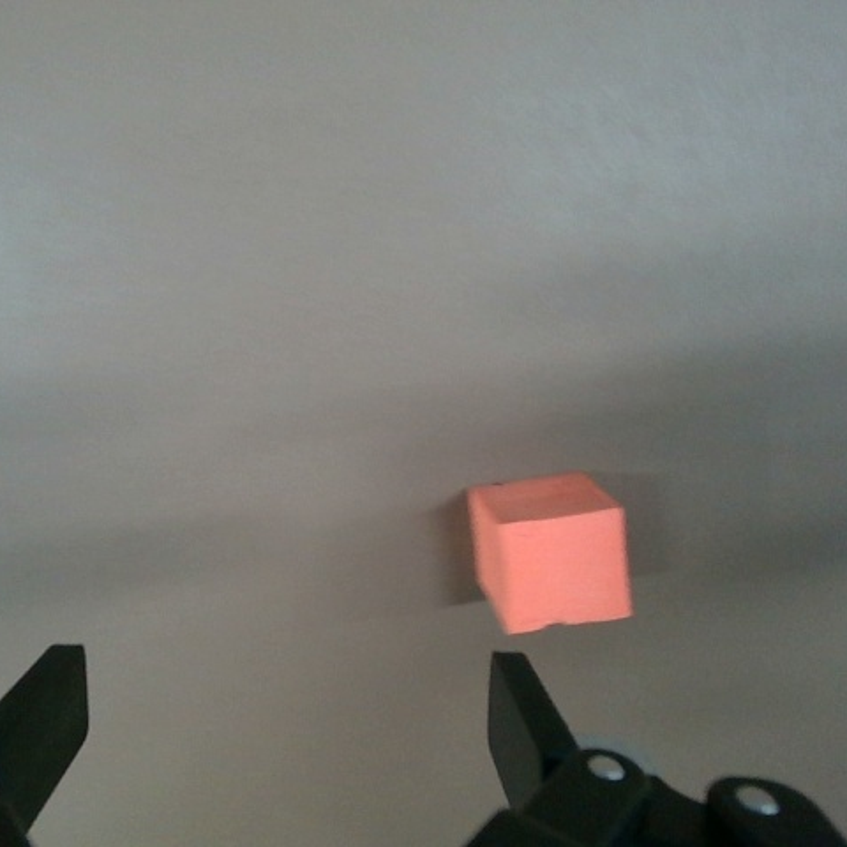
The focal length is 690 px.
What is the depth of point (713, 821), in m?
0.098
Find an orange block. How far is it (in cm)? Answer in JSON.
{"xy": [551, 560], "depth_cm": 32.2}
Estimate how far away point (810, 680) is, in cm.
40.7
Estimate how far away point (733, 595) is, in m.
0.394
